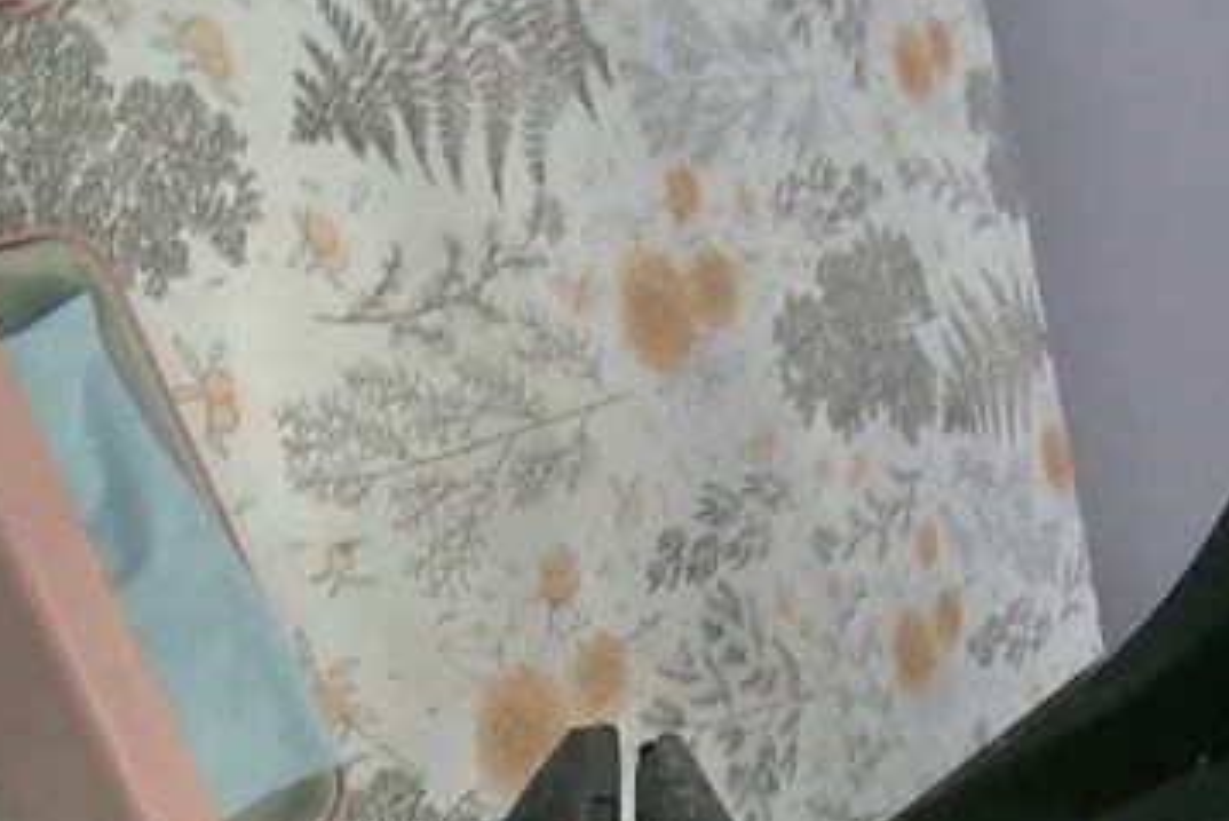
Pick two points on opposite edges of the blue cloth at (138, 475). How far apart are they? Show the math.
Physical size: about 13.0 cm
Edge pixels: (60, 308), (283, 784)
Apparent size = sqrt((283 - 60)^2 + (784 - 308)^2) = 526 px
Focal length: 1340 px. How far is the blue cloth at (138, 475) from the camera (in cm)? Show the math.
Depth = focal length * physical size / apparent size = 1340 * 13.0 / 526 = 33.1 cm
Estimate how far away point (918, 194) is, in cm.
67.7
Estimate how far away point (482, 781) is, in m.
0.414
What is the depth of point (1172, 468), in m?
0.796
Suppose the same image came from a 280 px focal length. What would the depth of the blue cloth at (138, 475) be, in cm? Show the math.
Depth = focal length * physical size / apparent size = 280 * 13.0 / 526 = 6.9 cm
